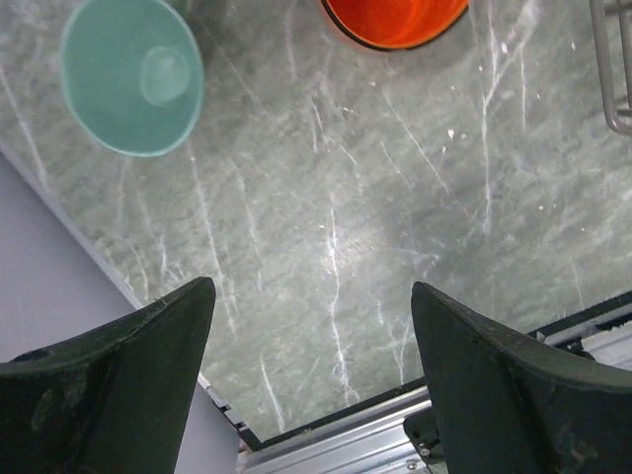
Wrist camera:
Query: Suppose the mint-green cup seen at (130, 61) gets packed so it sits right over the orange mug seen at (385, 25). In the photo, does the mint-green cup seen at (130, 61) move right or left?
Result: Right
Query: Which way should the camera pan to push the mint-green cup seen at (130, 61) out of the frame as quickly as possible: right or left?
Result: Right
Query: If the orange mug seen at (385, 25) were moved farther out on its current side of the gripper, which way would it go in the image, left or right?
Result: Right
